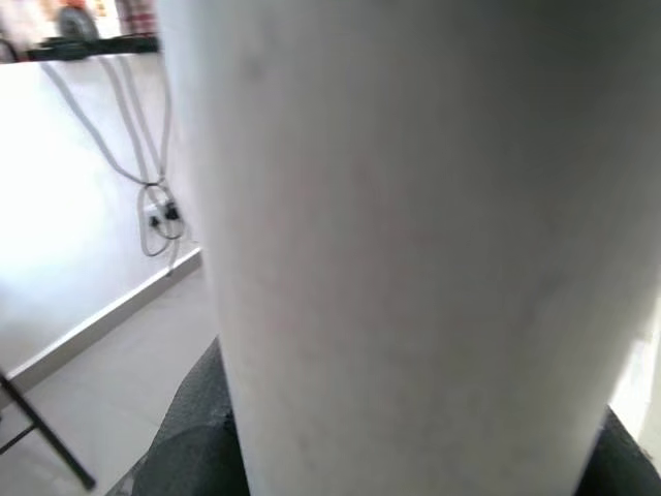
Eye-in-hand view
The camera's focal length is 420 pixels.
From this vantage point, how far off is the surface at (208, 160) in cm? Just the number. -> 5.4
How far is the surface at (342, 241) from me, looking through this camera in cm? Just the number. -> 4.9
Estimate the distance between the camera and the leg at (413, 239). [cm] Just the number. -> 4.8
how far the leg at (413, 239) from the surface at (208, 160)
[cm] Just the number. -> 2.8
From the camera, how far is the surface at (306, 397) in cm? Just the number. -> 5.8
